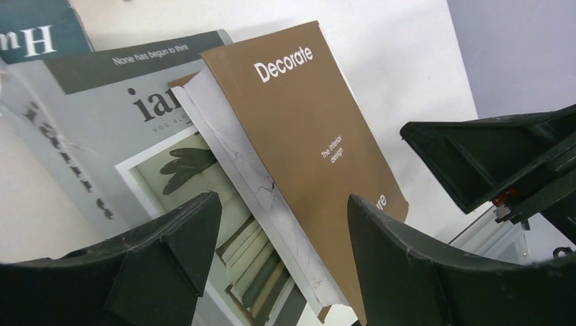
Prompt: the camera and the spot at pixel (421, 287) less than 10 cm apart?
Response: Yes.

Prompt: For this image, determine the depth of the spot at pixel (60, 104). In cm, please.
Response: 13.9 cm.

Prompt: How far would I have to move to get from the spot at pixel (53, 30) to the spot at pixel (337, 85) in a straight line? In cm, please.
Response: 21.8 cm.

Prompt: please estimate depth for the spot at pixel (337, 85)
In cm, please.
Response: 27.6 cm.

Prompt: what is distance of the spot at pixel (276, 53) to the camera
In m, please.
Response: 0.218 m.

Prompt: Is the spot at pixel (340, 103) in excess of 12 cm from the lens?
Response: Yes.

